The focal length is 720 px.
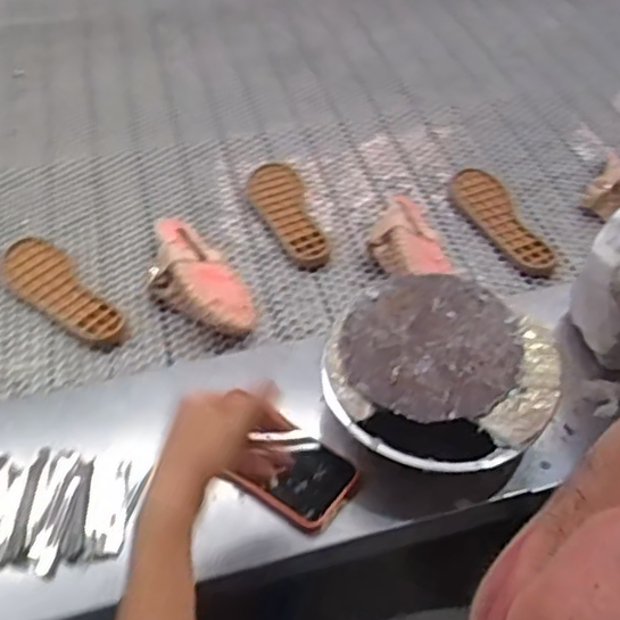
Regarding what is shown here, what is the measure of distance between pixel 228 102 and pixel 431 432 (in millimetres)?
741

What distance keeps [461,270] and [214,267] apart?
310 millimetres

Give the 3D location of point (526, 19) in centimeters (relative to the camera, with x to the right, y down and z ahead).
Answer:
(41.9, -56.3, 138.9)

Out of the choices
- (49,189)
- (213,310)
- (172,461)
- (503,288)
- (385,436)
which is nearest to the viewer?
(172,461)

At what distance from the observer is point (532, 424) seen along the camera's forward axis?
64.2 centimetres

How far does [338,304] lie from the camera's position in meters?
0.879

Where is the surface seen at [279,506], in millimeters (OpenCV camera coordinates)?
(-28, 179, 658)

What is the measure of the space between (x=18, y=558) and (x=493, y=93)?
0.967 meters

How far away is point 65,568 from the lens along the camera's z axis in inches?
24.70

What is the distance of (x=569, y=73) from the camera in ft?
4.055

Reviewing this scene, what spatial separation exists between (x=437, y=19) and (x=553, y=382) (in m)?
0.946

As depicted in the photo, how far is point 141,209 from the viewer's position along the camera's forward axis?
1018 millimetres

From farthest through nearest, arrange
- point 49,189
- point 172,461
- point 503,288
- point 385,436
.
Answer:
point 49,189, point 503,288, point 385,436, point 172,461

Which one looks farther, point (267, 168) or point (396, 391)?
point (267, 168)

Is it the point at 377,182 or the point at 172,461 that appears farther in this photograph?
the point at 377,182

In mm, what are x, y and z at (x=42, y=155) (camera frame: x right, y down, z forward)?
(-414, -239, 1120)

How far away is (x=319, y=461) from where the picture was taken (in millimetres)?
700

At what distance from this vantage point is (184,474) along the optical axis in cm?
52.9

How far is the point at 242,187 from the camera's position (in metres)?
1.044

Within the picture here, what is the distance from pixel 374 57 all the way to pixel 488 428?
0.841 metres

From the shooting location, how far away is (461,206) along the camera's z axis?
39.18 inches

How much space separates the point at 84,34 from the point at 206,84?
309 mm
